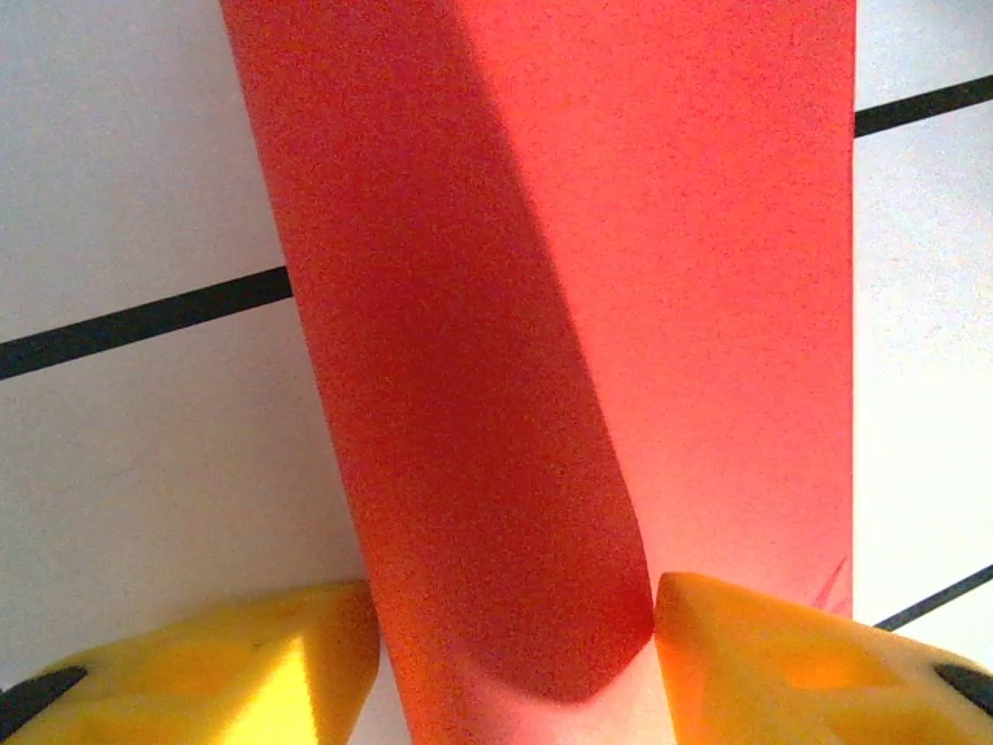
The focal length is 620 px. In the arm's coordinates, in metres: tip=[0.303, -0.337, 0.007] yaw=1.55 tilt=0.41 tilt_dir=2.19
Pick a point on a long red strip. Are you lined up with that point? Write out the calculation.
Long red strip: at (563, 218)
Spot straight below the gripper: (502, 599)
Gap right in the picture ≈ 0.009 m
Gap up in the picture ≈ 0.057 m
Picture right, in the arm's axes = (cos(yaw), sin(yaw)) = (cos(1.55), sin(1.55)) = (0.021, 1.000)
Picture up, in the arm's axes = (-sin(yaw), cos(yaw)) = (-1.000, 0.021)
Move = gap right · picture right + gap up · picture up = 0.009 · (0.021, 1.000) + 0.057 · (-1.000, 0.021) = (-0.057, 0.010) m
Goal = tip + move = (0.303, -0.337) + (-0.057, 0.010) = (0.246, -0.327) m
Distance to move = √((-0.057)² + 0.010²) = 0.058 m
Lined up (within 0.02 m)? 0.058 ≥ 0.02, so no
